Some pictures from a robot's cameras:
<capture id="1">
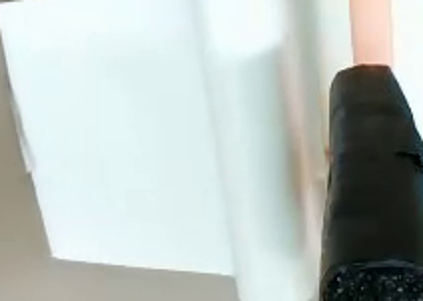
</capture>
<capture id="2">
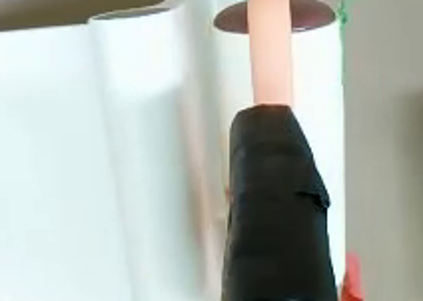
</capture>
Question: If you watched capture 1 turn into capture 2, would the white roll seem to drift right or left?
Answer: left

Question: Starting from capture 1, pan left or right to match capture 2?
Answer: right

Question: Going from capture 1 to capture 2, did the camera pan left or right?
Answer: right

